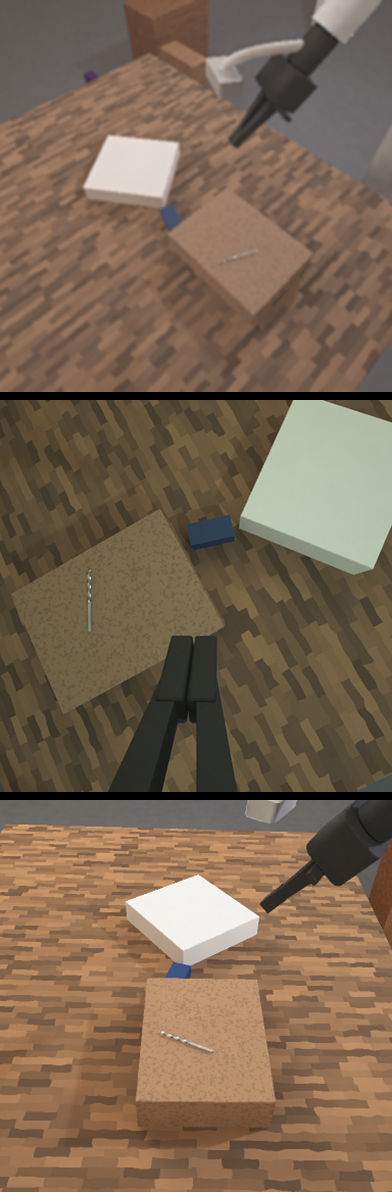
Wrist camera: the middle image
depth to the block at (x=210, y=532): 25.0 centimetres
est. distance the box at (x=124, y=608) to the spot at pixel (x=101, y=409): 29.2 centimetres
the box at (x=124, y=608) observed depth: 22.9 centimetres
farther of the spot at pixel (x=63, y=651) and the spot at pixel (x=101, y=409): The spot at pixel (x=101, y=409)
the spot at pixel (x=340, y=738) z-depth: 22.7 centimetres
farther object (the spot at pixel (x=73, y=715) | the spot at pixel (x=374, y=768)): The spot at pixel (x=73, y=715)
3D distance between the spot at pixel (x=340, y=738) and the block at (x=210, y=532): 27.9 centimetres
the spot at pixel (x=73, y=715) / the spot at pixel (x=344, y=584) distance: 37.1 centimetres
